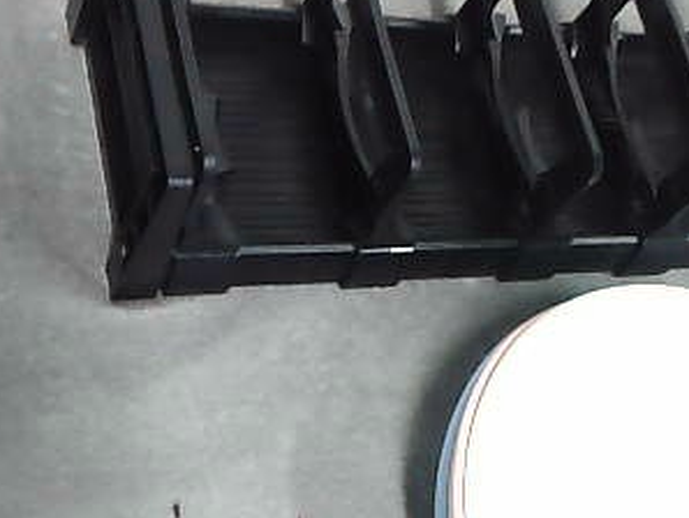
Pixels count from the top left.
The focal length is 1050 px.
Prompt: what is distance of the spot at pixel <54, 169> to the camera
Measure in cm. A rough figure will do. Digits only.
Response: 37

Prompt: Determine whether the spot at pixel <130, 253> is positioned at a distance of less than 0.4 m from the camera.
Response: Yes

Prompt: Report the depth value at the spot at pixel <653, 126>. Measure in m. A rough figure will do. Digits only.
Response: 0.48

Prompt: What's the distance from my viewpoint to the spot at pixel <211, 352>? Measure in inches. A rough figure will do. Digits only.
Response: 14

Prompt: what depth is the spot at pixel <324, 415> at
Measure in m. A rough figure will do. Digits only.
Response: 0.37

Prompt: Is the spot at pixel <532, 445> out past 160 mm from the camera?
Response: Yes

